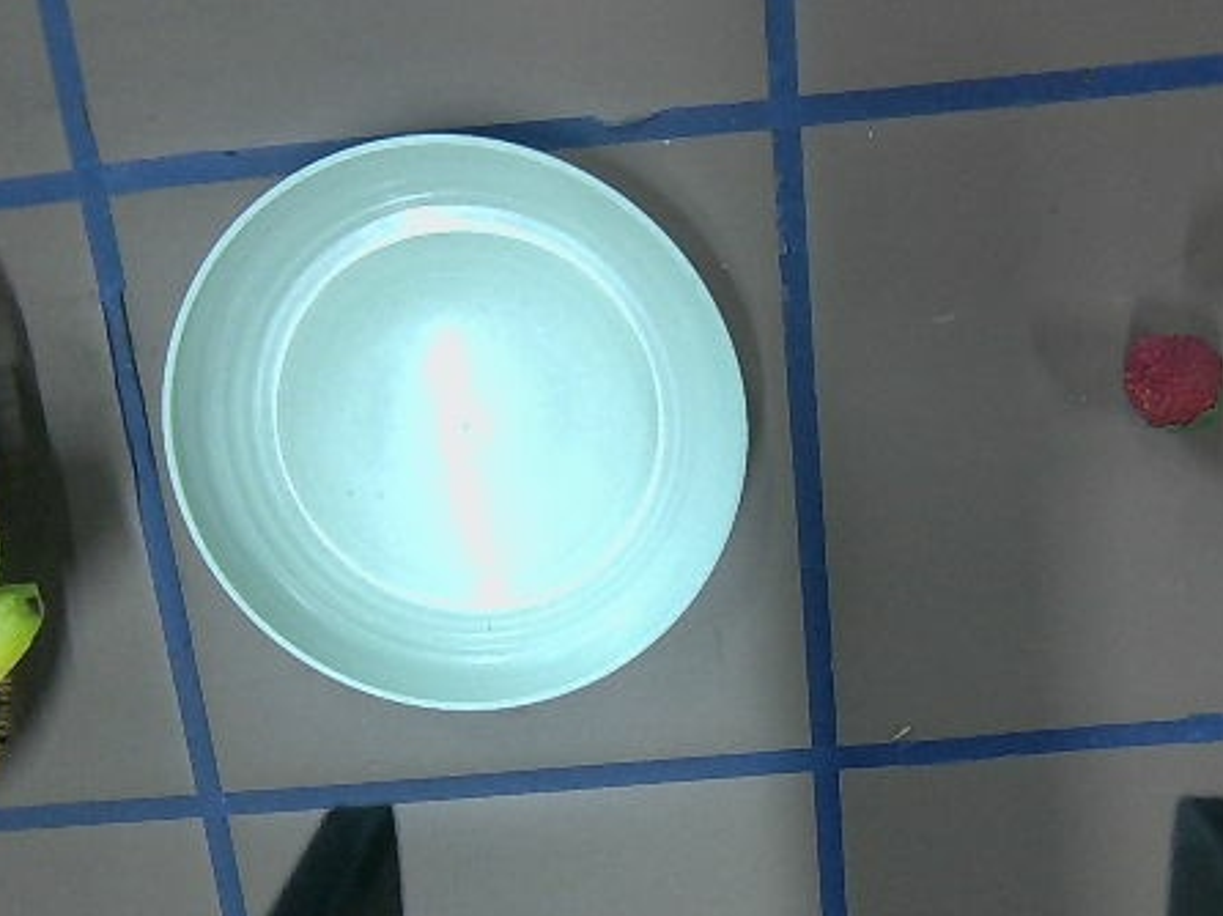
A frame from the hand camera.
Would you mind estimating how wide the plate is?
Around 19.6cm across.
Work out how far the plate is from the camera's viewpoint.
44.8cm, roughly.
